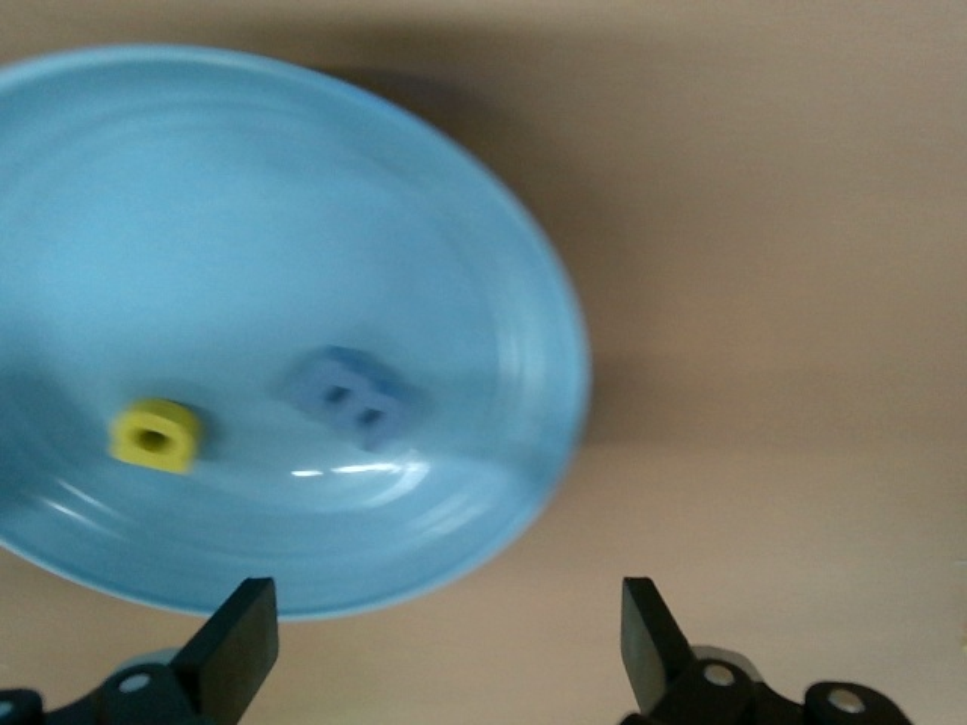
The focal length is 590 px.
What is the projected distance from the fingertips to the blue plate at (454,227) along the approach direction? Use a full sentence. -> The fingertips would draw level with the blue plate after a forward move of 7 millimeters.
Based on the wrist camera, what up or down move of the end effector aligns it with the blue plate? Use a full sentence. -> In the gripper's frame, the blue plate's up/down displacement from the approach line is 101 millimeters up.
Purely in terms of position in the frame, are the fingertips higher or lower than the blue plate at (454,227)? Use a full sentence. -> In the frame, the fingertips appear lower than the blue plate at (454,227).
